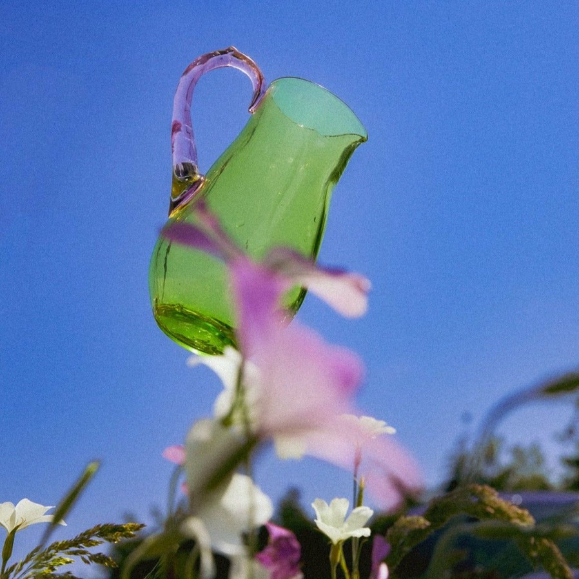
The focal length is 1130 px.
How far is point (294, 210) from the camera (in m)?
0.768
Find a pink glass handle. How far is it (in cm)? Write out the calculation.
Pixel: (183, 117)
Opposite edges: (169, 213), (231, 46)
Size in the image = sqrt((231 - 169)^2 + (213 - 46)^2) = 178 px
True size: about 13.5 cm
Distance = focal length * true size / size in the image = 1130 * 13.5 / 178 = 85.7 cm
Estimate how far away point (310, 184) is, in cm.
78.0
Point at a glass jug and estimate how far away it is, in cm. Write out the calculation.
Pixel: (249, 194)
Opposite edges: (177, 341), (306, 80)
Size in the image = sqrt((306 - 177)^2 + (341 - 80)^2) = 291 px
True size: about 20.0 cm
Distance = focal length * true size / size in the image = 1130 * 20.0 / 291 = 77.7 cm
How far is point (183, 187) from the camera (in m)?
0.817
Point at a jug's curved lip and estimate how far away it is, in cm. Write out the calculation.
Pixel: (316, 107)
Opposite edges: (270, 83), (367, 135)
Size in the image = sqrt((367 - 270)^2 + (135 - 83)^2) = 110 px
True size: about 7.8 cm
Distance = focal length * true size / size in the image = 1130 * 7.8 / 110 = 80.1 cm
